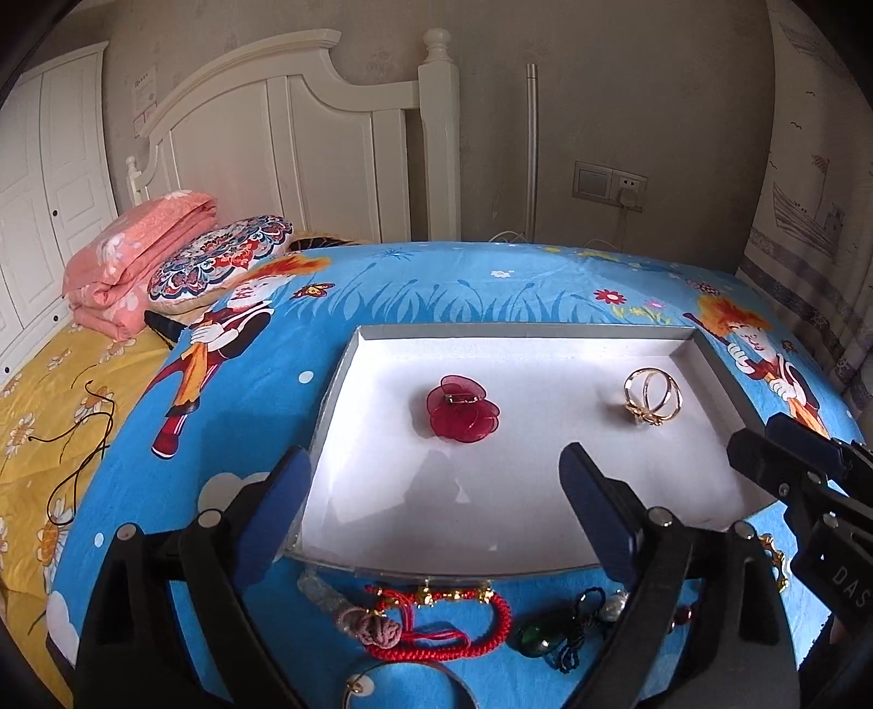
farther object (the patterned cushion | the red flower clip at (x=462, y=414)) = the patterned cushion
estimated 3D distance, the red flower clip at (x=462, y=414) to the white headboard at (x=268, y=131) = 38 inches
